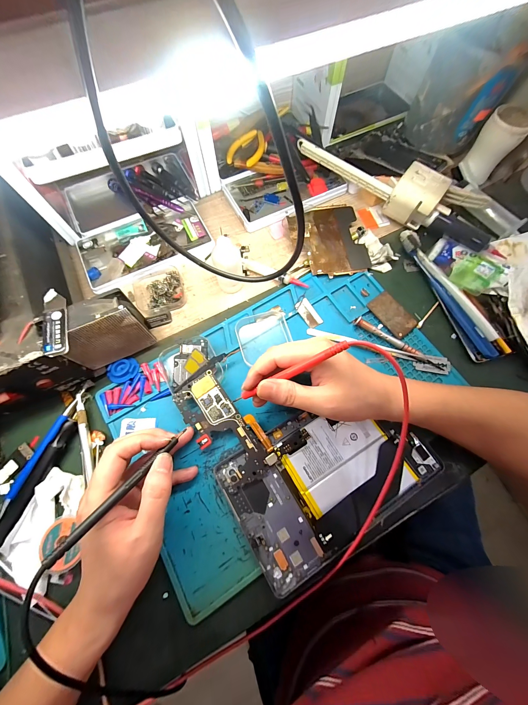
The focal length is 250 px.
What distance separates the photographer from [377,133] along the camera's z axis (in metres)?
0.435

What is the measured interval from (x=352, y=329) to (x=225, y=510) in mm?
254

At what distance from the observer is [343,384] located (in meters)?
0.210

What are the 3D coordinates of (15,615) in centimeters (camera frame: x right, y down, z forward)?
(-22.9, 24.3, 23.1)

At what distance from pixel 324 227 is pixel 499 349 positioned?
274 mm

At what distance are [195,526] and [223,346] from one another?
193 mm

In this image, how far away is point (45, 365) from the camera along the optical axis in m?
0.237

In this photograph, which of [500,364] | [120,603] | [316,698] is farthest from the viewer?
[500,364]

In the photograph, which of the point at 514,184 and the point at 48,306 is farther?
the point at 514,184

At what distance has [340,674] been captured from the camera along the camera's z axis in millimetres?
251

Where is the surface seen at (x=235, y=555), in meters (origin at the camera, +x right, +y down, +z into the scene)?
(-0.027, 0.197, 0.243)

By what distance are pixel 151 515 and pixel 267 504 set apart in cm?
11.4

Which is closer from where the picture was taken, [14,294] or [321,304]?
[14,294]

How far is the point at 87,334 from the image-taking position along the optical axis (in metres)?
0.241

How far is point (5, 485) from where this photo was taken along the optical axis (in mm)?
263

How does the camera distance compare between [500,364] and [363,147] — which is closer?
[500,364]

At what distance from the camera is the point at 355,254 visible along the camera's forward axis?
1.157ft

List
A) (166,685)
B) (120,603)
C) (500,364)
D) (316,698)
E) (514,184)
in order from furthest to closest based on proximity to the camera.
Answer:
(514,184) > (500,364) > (316,698) > (166,685) > (120,603)

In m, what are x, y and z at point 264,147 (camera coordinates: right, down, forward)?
(0.001, -0.313, 0.381)

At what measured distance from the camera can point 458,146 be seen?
393mm

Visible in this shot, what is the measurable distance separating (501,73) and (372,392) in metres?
0.444

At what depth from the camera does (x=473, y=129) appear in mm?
375

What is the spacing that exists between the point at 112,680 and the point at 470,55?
2.533ft
